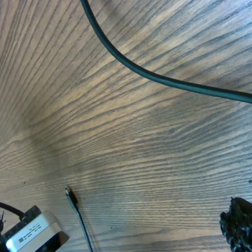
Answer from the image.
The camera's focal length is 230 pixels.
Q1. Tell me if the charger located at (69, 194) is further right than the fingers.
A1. No

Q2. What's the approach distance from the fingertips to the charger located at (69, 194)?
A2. Around 16.7 centimeters

